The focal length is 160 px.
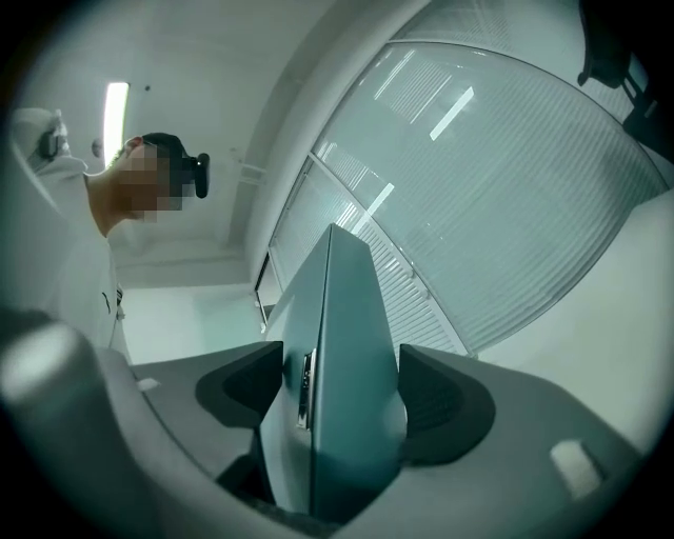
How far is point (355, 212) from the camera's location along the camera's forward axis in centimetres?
79.9

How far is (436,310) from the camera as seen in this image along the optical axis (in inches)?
20.21

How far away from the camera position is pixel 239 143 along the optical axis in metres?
1.402

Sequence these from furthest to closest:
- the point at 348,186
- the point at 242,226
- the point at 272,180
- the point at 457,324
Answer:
the point at 242,226 > the point at 272,180 > the point at 348,186 > the point at 457,324

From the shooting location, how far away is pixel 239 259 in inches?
97.13

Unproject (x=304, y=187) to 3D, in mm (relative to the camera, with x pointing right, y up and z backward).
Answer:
(-270, 621, -1166)

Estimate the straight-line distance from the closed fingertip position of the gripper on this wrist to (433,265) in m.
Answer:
0.557

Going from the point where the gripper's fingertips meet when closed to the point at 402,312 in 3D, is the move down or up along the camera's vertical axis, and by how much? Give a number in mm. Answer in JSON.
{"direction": "down", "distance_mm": 137}

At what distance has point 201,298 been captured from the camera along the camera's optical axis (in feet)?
5.943

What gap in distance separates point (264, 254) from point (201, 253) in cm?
145.9

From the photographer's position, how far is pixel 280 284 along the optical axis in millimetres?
1496

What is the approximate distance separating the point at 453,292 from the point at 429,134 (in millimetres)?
631

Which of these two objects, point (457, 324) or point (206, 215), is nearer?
point (457, 324)

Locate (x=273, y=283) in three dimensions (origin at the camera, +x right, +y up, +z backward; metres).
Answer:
(-0.912, -0.239, -2.103)

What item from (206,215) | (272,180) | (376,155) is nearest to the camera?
(376,155)

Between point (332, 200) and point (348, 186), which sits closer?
point (348, 186)

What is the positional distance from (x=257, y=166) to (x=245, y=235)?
116.9 centimetres

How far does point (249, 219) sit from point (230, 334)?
1.736 meters

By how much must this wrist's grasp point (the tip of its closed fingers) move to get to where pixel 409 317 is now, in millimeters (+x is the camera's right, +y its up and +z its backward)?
(293, -155, -495)

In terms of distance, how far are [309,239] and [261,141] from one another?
5.046 feet

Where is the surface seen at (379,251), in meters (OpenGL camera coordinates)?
(0.183, 0.070, -0.702)

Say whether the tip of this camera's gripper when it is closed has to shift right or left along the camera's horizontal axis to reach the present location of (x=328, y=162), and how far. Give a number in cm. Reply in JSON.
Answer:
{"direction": "left", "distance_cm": 6.6}

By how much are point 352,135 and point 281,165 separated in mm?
974

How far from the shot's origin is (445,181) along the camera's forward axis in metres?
0.474

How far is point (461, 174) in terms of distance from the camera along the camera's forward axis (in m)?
0.430

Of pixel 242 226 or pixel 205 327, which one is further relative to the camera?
pixel 242 226

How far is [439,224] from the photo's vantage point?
50.9 centimetres
